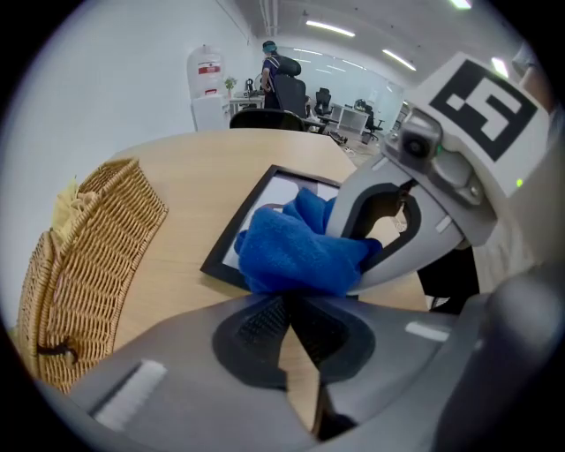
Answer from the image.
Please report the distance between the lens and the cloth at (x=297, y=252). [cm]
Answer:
7.6 cm
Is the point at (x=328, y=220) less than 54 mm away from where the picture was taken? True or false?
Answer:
false
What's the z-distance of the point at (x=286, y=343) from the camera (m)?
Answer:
0.094 m
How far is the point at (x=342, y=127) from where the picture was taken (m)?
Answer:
3.249 m
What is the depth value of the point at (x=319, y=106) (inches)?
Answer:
114.6 in
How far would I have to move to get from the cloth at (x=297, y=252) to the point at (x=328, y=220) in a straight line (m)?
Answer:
0.051 m
